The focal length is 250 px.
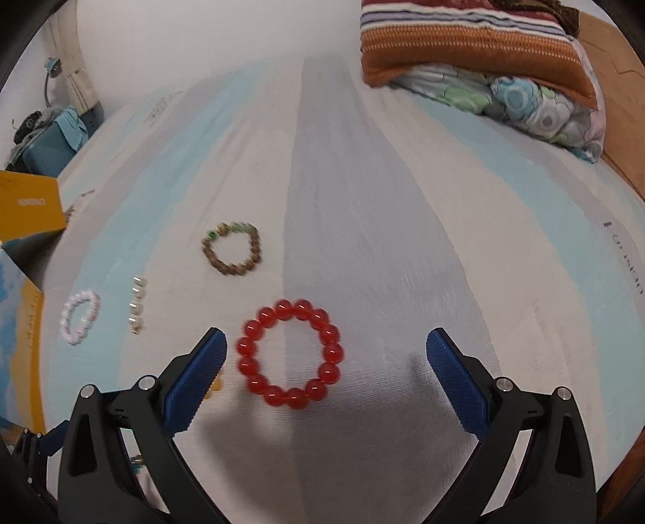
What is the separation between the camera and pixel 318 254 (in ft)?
0.660

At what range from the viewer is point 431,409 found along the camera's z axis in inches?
4.97

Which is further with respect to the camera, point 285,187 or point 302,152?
point 302,152

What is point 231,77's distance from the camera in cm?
66.3

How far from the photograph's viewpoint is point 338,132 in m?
0.359

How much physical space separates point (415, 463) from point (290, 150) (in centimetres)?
36.8

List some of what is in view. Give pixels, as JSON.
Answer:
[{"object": "pillow", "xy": [484, 60]}, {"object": "red bracelet", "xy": [290, 355]}, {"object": "brown bracelet", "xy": [234, 250]}]

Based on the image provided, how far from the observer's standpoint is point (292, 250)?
204 millimetres

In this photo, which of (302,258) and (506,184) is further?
(506,184)

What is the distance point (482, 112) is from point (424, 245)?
56.7cm

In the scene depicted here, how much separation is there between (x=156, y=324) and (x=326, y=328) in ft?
0.457

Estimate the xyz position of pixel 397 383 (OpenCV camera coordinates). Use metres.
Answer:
(0.043, 0.076, 0.139)

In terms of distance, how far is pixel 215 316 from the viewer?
6.62 inches

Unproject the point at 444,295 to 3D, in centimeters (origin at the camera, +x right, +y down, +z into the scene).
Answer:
(8.8, 2.5, 17.4)

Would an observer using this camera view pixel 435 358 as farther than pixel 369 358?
No

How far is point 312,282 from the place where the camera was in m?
0.185

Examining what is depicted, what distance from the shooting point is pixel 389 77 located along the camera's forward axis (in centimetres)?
51.2

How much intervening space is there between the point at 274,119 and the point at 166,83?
2.728 ft
